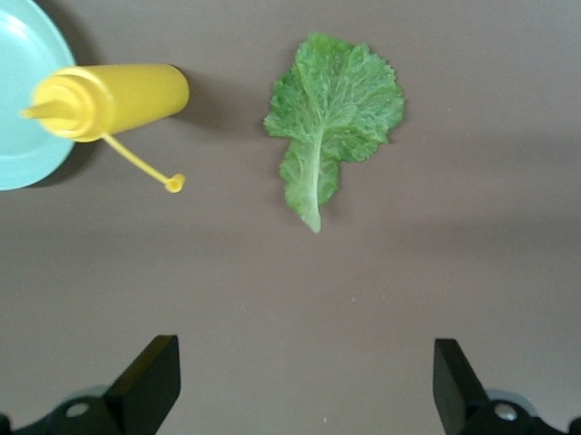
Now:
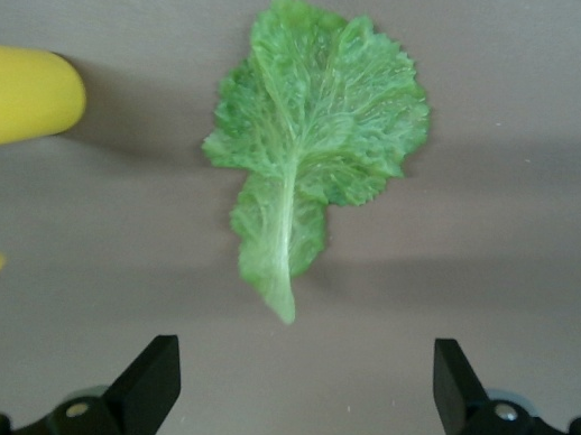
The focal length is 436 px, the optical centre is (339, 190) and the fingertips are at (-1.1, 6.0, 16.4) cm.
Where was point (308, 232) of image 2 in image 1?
[328, 177]
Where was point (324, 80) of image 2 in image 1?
[339, 82]
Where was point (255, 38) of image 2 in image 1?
[298, 59]
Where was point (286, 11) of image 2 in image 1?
[316, 42]
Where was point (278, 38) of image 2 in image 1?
[312, 58]
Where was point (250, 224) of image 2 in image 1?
[292, 172]
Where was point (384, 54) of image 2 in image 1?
[375, 67]
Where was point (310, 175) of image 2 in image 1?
[329, 141]
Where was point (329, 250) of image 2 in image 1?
[341, 190]
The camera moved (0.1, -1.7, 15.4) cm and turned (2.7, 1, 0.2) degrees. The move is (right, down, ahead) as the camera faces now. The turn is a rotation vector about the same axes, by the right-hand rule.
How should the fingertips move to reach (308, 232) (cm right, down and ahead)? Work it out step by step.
Same point in image 1: (328, 177)
Lens distortion: small
With the camera's turn undone = (328, 177) rotated by (-2.7, -1, -0.2) degrees = (320, 198)
Shift in y = 198 - 232 = -34 px
Pixels from centre = 198 - 190 = 8 px
Depth = (focal length × move down - pixels from centre × move ahead) / shift = (436 × (-1.7) - 8 × 15.4) / (-34) = (-741.2 - 123.2) / (-34) = -864.4 / (-34) = 25.4 cm
Right of the camera = (x - centre x) × depth / focal length = (308 - 339) × 25.4 / 436 = -1.8 cm
Down from the camera = (y - centre y) × depth / focal length = (232 - 190) × 25.4 / 436 = 2.4 cm
From the fingertips = (right, down, depth) - fingertips = (-1.8, 2.4, 25.4) - (-1.1, 6.0, 16.4) = (-0.7, -3.6, 9.0) cm
Is that point where the fingertips would close? no
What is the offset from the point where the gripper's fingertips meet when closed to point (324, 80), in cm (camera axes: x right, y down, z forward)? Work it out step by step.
Same point in image 1: (339, 82)
Lens distortion: small
With the camera's turn undone = (339, 82) rotated by (-2.7, -1, -0.2) degrees = (331, 104)
Shift in y = 104 - 80 = 24 px
Pixels from centre = 104 - 190 = -86 px
Depth = (focal length × move down - pixels from centre × move ahead) / shift = (436 × (-1.7) - (-86) × 15.4) / 24 = (-741.2 - (-1324.4)) / 24 = 583.2 / 24 = 24.3 cm
Right of the camera = (x - centre x) × depth / focal length = (324 - 339) × 24.3 / 436 = -0.8 cm
Down from the camera = (y - centre y) × depth / focal length = (80 - 190) × 24.3 / 436 = -6.1 cm
From the fingertips = (right, down, depth) - fingertips = (-0.8, -6.1, 24.3) - (-1.1, 6.0, 16.4) = (0.3, -12.1, 7.9) cm
Is that point where the fingertips would close? no
